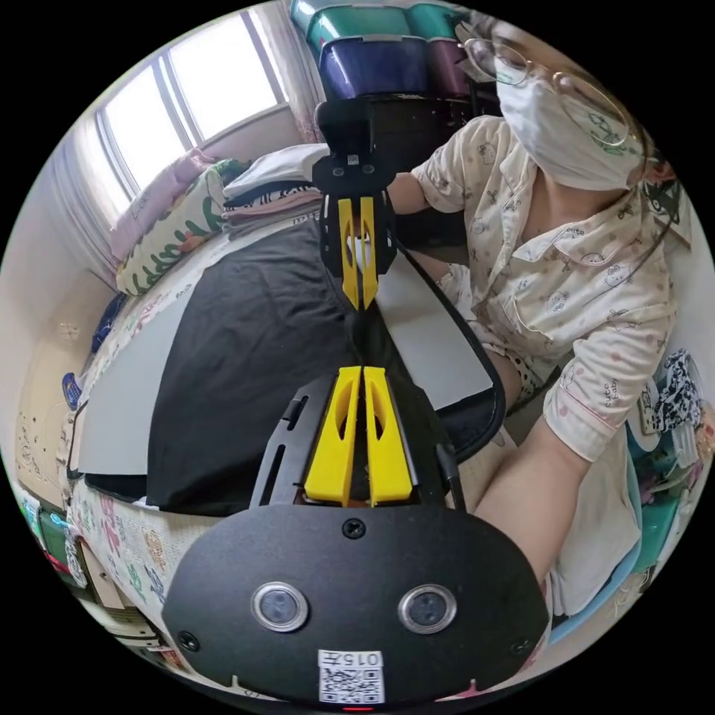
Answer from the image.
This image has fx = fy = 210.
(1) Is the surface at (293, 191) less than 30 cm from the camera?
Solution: No.
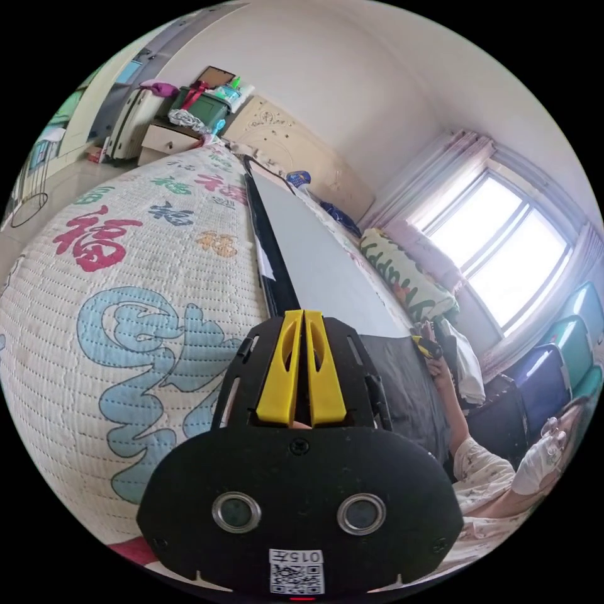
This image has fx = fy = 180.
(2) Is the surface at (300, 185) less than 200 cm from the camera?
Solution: No.
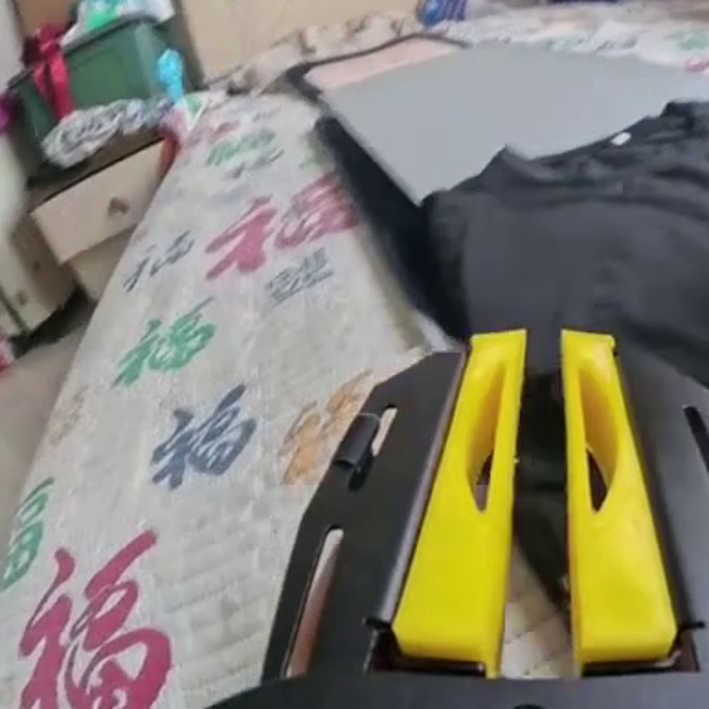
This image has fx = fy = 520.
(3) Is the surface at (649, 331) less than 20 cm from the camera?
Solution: No.
